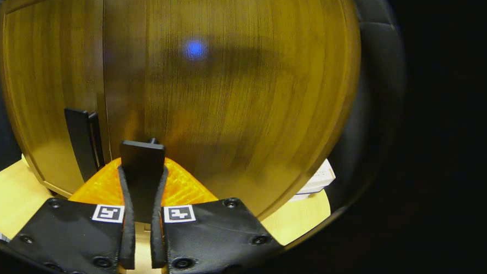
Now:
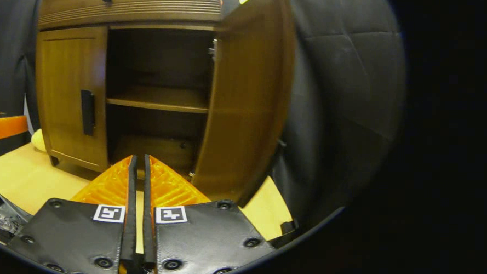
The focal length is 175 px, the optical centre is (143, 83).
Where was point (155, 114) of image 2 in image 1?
hidden
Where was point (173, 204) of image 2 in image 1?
on the gripper
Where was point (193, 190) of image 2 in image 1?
on the gripper
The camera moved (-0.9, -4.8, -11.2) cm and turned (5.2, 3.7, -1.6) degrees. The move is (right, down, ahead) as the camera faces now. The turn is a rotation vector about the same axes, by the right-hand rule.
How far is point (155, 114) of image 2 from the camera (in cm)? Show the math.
Match in image 1: hidden, so can't triangulate
Depth by eye ~ 80.4 cm
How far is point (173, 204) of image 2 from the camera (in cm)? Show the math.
Match in image 1: it moves with the camera, so can't triangulate
Depth by eye ~ 6.8 cm
